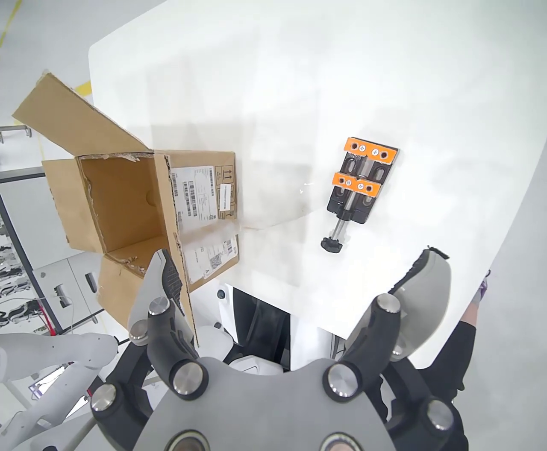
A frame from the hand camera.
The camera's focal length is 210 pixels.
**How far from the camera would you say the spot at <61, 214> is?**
485 mm

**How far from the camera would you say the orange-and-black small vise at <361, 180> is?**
254 mm

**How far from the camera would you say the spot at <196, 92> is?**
400 mm

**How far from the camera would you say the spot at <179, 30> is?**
374 mm

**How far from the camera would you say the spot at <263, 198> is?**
399 mm

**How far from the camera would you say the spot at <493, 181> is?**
222 mm

